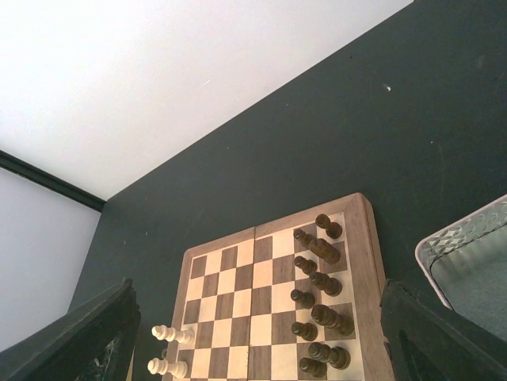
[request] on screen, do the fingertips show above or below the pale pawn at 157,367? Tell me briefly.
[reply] In the shot, the fingertips are above the pale pawn at 157,367.
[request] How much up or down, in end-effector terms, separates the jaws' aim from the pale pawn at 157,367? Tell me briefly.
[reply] Around 25.1 centimetres down, I think.
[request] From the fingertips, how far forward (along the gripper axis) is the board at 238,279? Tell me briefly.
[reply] Still 22.3 centimetres.
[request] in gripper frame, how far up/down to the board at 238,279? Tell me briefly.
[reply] Move 19.2 centimetres down.
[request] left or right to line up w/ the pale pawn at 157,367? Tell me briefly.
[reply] From what I can see, left.
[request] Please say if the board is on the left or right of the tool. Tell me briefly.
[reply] Looks like left.
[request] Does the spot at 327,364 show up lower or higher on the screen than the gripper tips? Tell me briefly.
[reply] The spot at 327,364 is lower in the picture.
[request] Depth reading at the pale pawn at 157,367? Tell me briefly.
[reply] About 33.9 centimetres.
